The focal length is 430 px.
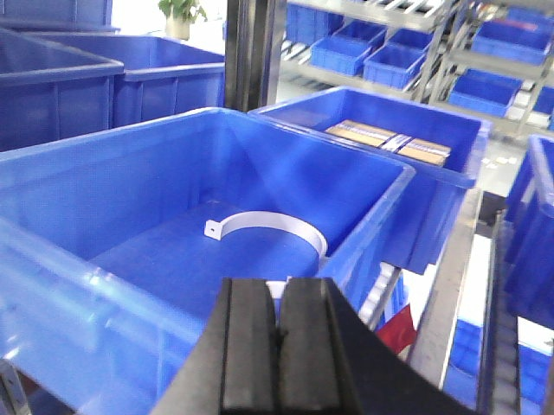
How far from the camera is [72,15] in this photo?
1130 mm

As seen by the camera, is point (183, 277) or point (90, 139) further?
point (183, 277)

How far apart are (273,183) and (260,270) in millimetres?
149

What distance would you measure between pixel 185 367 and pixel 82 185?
43.9 centimetres

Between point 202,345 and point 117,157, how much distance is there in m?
0.456

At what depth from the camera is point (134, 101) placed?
31.33 inches

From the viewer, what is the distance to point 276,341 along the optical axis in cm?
9.1

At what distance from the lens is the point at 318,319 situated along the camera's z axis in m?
0.099

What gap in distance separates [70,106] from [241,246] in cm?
35.8

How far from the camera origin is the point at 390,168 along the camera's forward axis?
0.566 metres

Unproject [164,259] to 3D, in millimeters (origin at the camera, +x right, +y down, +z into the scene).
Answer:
(-142, 88, 552)

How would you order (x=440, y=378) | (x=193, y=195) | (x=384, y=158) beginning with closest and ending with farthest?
(x=440, y=378) → (x=384, y=158) → (x=193, y=195)

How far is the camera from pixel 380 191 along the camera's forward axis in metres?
0.582

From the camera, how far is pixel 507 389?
482 mm

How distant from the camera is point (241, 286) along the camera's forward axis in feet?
0.353

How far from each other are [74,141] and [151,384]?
27.1 centimetres

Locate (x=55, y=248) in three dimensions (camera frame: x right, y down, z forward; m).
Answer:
(-0.144, 0.038, 0.285)

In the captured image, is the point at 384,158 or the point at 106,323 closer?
the point at 106,323

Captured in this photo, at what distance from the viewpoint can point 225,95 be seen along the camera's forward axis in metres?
0.994

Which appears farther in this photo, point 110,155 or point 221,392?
point 110,155

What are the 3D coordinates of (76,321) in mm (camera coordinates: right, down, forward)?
(-128, 85, 280)

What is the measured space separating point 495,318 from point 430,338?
160 mm

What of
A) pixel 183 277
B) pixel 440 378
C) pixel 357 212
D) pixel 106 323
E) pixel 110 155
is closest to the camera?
pixel 106 323
